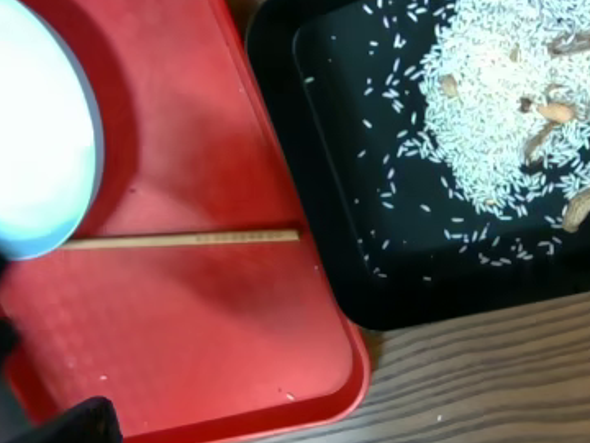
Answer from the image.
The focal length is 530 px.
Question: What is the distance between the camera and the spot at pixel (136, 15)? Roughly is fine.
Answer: 34 cm

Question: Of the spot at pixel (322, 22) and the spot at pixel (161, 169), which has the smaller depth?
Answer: the spot at pixel (322, 22)

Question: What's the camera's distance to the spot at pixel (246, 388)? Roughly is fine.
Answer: 39 cm

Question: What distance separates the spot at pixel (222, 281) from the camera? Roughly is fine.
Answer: 37 cm

